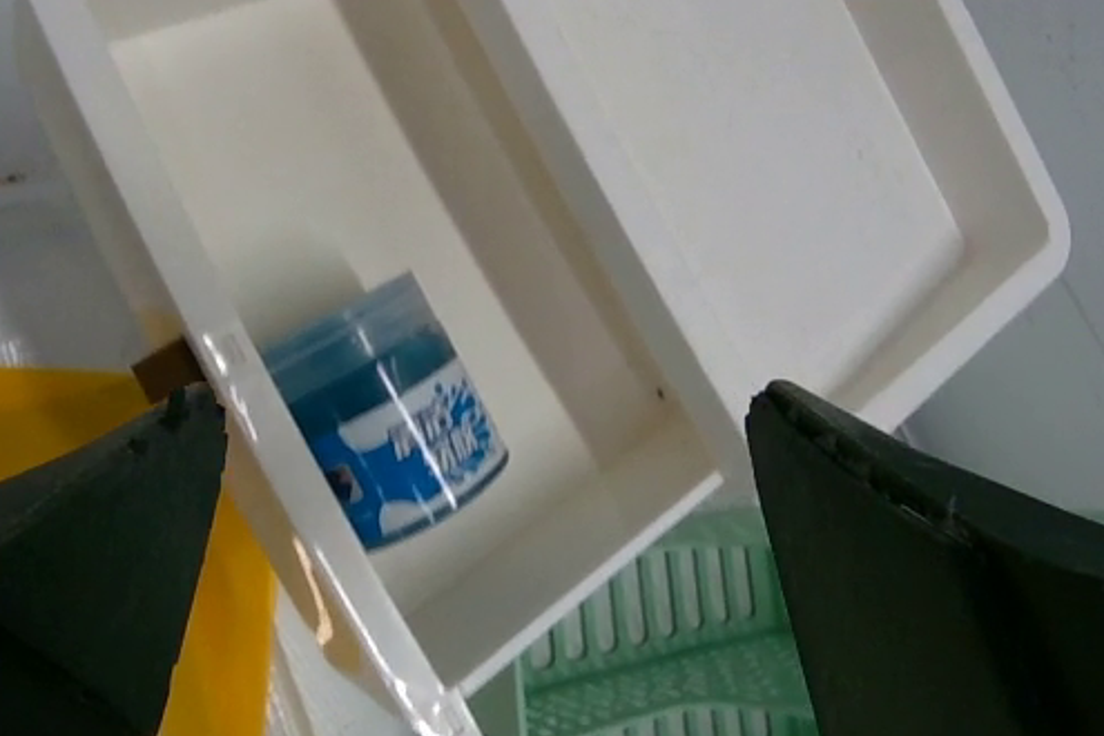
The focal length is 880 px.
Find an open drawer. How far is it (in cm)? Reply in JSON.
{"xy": [262, 128], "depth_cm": 31.7}
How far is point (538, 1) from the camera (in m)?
0.28
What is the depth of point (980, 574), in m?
0.08
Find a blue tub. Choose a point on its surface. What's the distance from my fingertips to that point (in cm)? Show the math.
Where the fingertips would meet: pixel (464, 401), depth ~ 14.9 cm
Blue tub: pixel (391, 407), depth ~ 25.7 cm
Forward = object depth - fingertip depth = 25.7 - 14.9 = 10.8 cm
Right of the fingertips ~ -2.3 cm
Down from the fingertips ~ 1.8 cm
Total distance = sqrt(forward**2 + right**2 + down**2) = sqrt(10.8**2 + (-2.3)**2 + 1.8**2) = 11.2 cm
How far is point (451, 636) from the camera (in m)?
0.28
